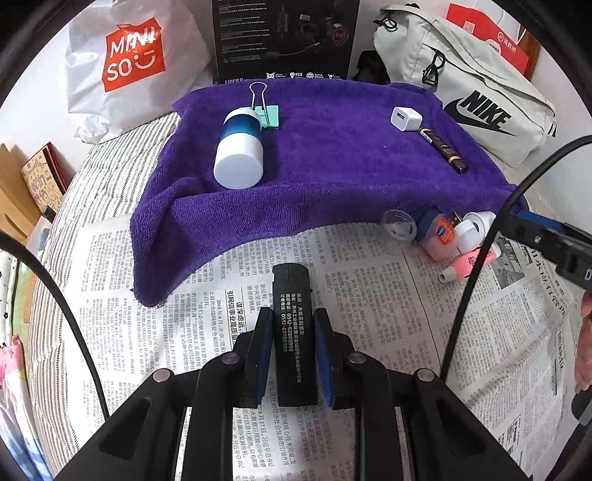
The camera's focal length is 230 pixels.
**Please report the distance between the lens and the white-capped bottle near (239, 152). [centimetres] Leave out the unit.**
13.8

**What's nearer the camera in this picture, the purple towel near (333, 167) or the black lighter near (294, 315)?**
black lighter

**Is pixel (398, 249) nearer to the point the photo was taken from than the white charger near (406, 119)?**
Yes.

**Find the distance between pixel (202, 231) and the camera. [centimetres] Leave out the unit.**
12.9

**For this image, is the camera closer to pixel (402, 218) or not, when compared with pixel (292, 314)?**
No.

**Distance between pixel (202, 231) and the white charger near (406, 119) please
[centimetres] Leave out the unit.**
25.2

